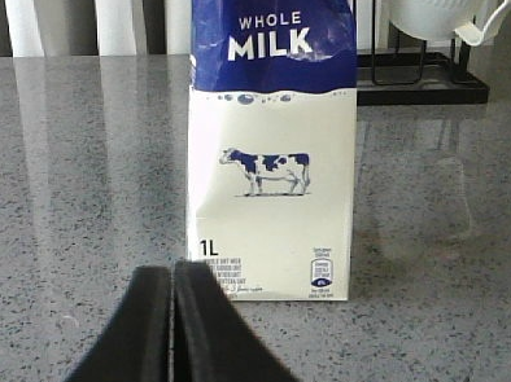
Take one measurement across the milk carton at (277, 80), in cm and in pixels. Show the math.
Physical span ≈ 6.6 cm
Endpoints: (193, 80), (355, 81)
Apparent span = √((355 − 193)² + (81 − 80)²) = 162 px
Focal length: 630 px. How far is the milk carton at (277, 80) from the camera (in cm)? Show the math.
Distance = focal length × physical span ÷ apparent span = 630 × 6.6 ÷ 162 = 25.7 cm
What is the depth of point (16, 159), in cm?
48.3
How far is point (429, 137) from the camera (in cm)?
49.0
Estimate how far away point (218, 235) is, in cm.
28.8
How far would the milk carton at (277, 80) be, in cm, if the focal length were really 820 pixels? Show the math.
Distance = focal length × physical span ÷ apparent span = 820 × 6.6 ÷ 162 = 33.4 cm
